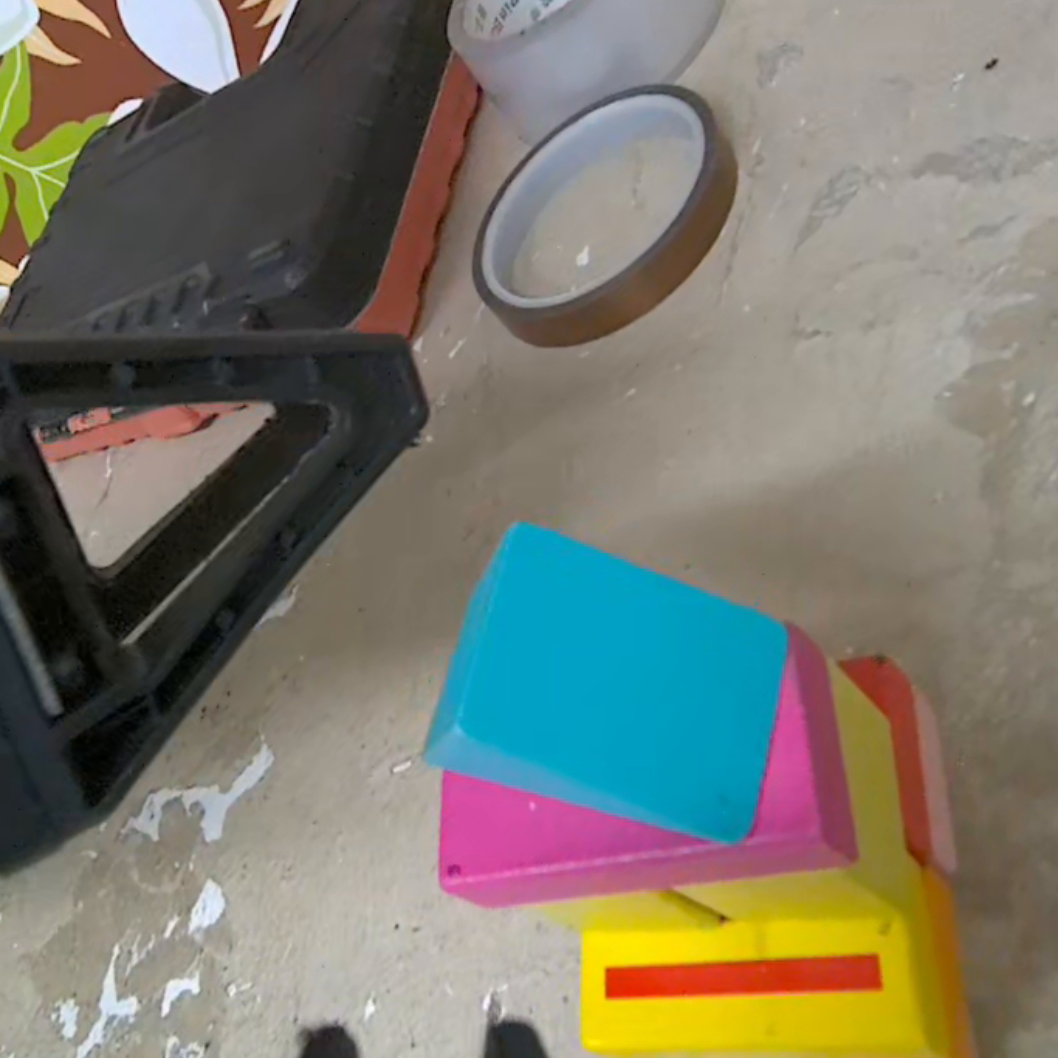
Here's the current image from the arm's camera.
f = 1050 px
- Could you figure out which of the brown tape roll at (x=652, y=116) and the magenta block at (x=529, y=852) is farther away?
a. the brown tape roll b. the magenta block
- a. the brown tape roll
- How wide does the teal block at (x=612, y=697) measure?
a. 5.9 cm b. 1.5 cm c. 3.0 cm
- c. 3.0 cm
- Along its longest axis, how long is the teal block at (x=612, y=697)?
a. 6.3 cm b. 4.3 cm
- b. 4.3 cm
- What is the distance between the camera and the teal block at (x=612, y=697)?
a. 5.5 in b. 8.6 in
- a. 5.5 in
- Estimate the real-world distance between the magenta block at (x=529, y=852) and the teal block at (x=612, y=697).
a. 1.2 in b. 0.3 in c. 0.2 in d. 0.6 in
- a. 1.2 in
